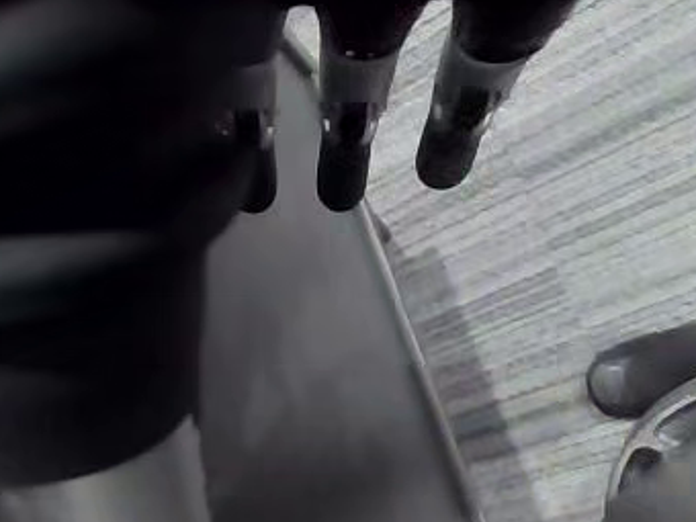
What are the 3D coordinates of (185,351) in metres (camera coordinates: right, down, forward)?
(-0.018, 0.010, 0.065)

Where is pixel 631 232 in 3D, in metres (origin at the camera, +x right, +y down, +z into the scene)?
(0.253, -0.022, 0.620)

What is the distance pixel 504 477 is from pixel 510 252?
221 mm

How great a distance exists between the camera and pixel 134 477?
2.44 inches

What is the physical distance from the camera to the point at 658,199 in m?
0.620

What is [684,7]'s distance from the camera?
65.3 centimetres

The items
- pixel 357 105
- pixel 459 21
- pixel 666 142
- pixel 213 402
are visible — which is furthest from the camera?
pixel 666 142

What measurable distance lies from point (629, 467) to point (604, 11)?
58.6 centimetres

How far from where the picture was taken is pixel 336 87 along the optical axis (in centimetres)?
14.1

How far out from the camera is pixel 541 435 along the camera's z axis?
601 mm

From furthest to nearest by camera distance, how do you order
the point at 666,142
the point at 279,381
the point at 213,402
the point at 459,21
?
the point at 666,142
the point at 279,381
the point at 213,402
the point at 459,21

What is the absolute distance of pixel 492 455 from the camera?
2.002 feet

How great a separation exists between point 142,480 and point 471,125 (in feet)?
0.382

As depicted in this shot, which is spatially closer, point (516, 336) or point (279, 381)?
point (279, 381)

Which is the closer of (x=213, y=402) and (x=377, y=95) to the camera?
(x=377, y=95)

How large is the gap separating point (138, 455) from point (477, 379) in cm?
59.8

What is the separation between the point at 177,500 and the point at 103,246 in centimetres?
3.6

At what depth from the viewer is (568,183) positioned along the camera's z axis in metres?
0.650

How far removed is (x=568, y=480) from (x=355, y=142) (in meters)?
0.523

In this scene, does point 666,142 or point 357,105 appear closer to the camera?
point 357,105

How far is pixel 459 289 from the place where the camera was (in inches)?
25.96

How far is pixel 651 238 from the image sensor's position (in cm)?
61.4

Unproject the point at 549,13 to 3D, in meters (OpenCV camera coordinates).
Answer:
(0.024, -0.030, 0.087)
